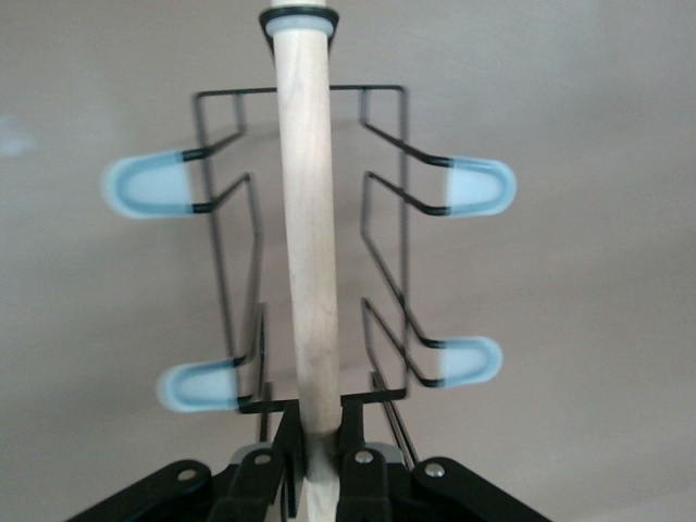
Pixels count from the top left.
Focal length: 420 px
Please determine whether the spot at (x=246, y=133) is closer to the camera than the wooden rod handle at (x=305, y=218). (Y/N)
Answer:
N
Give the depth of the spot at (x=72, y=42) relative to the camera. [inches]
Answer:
13.2 inches
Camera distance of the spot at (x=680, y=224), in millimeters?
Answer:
423 millimeters
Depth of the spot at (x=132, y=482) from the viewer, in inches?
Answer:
17.8 inches
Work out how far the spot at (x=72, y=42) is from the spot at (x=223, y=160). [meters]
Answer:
0.145 meters
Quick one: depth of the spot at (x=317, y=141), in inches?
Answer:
4.4 inches
